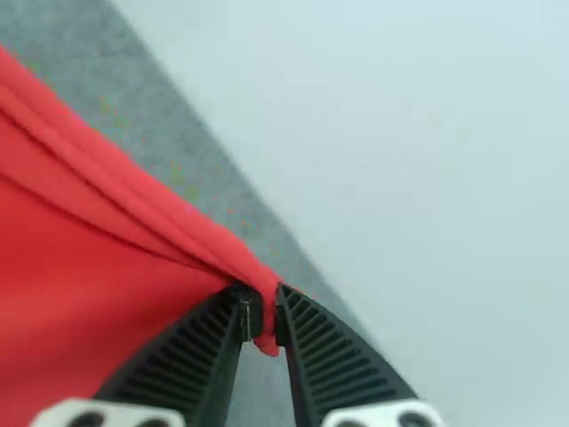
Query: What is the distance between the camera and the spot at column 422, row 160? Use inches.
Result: I'd say 17.0 inches.
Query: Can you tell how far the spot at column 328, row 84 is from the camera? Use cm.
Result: It's about 42.7 centimeters away.
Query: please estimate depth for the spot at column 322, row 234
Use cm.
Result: I'd estimate 52.0 centimeters.
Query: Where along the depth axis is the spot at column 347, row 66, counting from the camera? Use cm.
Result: 41.1 centimeters.
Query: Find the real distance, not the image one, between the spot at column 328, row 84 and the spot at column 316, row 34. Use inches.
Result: Roughly 2.0 inches.
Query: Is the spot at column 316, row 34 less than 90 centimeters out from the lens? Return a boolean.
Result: True
